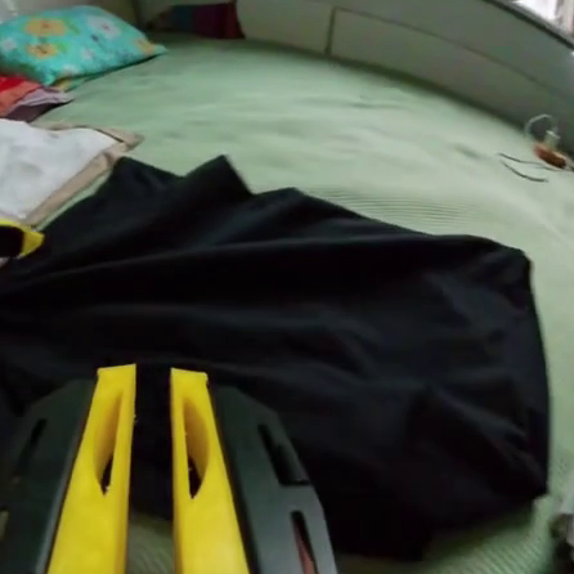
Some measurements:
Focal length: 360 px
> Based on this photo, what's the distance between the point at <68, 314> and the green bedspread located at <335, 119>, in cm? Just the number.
60.8
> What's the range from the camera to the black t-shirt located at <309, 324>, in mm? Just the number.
298
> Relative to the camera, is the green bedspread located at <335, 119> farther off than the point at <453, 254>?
yes
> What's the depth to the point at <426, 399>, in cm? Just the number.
24.3
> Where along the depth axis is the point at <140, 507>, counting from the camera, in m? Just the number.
0.177
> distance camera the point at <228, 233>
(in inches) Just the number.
14.3
